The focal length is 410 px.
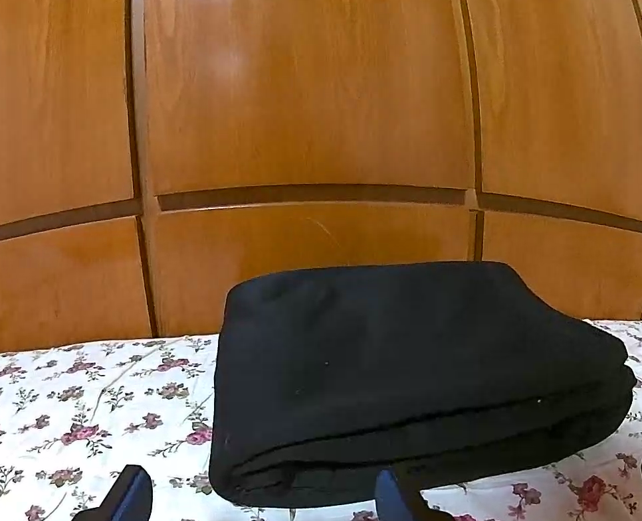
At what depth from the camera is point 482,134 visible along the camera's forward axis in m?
0.461

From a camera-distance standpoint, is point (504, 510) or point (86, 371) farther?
point (86, 371)

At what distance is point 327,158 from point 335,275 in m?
0.149

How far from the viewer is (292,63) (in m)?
0.422

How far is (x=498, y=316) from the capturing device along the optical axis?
11.70 inches

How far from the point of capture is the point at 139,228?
0.435 m

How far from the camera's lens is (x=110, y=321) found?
44.4 centimetres

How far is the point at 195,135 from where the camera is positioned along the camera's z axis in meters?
0.424

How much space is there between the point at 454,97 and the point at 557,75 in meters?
0.178

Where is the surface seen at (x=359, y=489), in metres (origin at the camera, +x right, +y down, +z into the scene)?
(0.023, 0.117, 0.188)

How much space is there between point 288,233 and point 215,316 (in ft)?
0.426

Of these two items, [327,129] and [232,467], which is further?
[327,129]

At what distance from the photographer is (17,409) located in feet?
0.846

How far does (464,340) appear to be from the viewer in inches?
10.22

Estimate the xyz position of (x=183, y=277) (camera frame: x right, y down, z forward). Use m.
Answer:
(-0.157, 0.017, 0.451)

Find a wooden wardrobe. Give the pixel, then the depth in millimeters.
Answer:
(306, 96), 431 millimeters

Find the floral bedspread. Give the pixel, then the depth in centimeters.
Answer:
(6, 428), 23.1 centimeters

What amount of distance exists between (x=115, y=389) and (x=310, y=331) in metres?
0.177

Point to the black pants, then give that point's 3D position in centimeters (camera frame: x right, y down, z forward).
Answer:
[405, 375], at (4.8, 6.1, 21.5)

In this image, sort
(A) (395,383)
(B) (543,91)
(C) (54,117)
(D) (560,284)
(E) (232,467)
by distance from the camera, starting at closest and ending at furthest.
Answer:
(E) (232,467)
(A) (395,383)
(C) (54,117)
(B) (543,91)
(D) (560,284)
